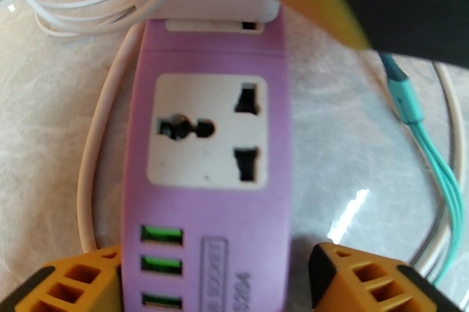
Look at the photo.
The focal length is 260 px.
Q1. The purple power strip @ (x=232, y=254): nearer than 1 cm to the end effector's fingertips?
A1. no

